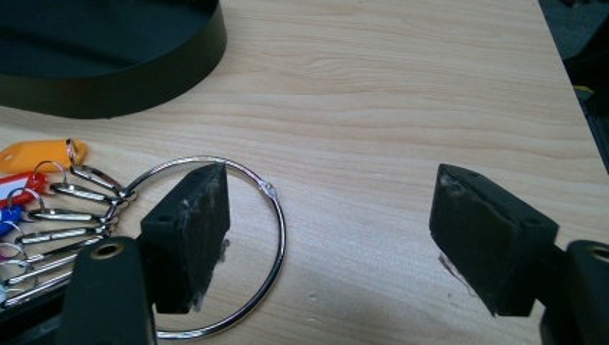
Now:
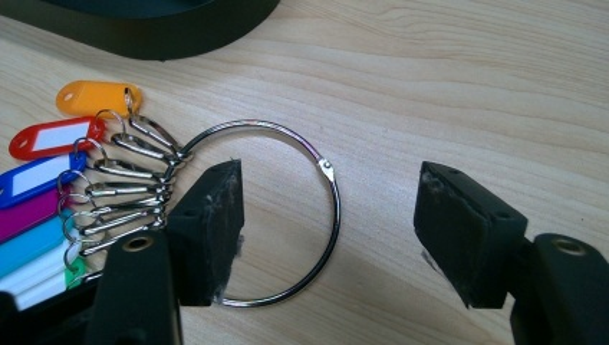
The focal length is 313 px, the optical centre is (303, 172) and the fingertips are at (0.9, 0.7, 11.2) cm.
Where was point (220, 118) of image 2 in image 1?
[164, 160]
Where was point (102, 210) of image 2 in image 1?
[34, 258]
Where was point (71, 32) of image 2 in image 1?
[16, 100]
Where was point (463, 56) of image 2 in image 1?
[381, 88]
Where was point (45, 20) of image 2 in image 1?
out of view
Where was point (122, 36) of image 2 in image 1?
[68, 96]
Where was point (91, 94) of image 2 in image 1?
[32, 152]
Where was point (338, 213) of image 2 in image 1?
[283, 230]
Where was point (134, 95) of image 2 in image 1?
[77, 147]
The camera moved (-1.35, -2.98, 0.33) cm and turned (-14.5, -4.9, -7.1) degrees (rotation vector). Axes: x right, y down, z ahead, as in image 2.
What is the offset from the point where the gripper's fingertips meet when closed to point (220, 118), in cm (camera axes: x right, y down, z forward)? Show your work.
Same point in image 1: (164, 160)
Lens distortion: small
With the camera's turn undone = (164, 160) rotated by (14.5, 4.9, 7.1) degrees = (197, 64)
Disparity in y = 64 - 118 = -54 px
Pixels from centre = 64 - 172 = -108 px
Depth = (focal length · move down - pixels from centre · move ahead) / disparity = (313 · (-2.98) - (-108) · 0.33) / (-54) = (-932.74 - (-35.64)) / (-54) = -897.1 / (-54) = 16.6 cm
Right of the camera = (x - centre x) · depth / focal length = (220 - 303) · 16.6 / 313 = -4.4 cm
Down from the camera = (y - centre y) · depth / focal length = (118 - 172) · 16.6 / 313 = -2.9 cm
Offset = (right, down, depth) - fingertips = (-4.4, -2.9, 16.6) - (0.9, 0.7, 11.2) = (-5.3, -3.6, 5.4) cm
Would the fingertips close on that exact spot? no
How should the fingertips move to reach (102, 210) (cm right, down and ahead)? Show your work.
Same point in image 1: (34, 258)
Lens distortion: small
With the camera's turn undone = (34, 258) rotated by (14.5, 4.9, 7.1) degrees = (80, 145)
Disparity in y = 145 - 210 = -65 px
Pixels from centre = 145 - 172 = -27 px
Depth = (focal length · move down - pixels from centre · move ahead) / disparity = (313 · (-2.98) - (-27) · 0.33) / (-65) = (-932.74 - (-8.91)) / (-65) = -923.83 / (-65) = 14.2 cm
Right of the camera = (x - centre x) · depth / focal length = (102 - 303) · 14.2 / 313 = -9.1 cm
Down from the camera = (y - centre y) · depth / focal length = (210 - 172) · 14.2 / 313 = 1.7 cm
Offset = (right, down, depth) - fingertips = (-9.1, 1.7, 14.2) - (0.9, 0.7, 11.2) = (-10.0, 1.0, 3.0) cm
Would the fingertips close on that exact spot? no
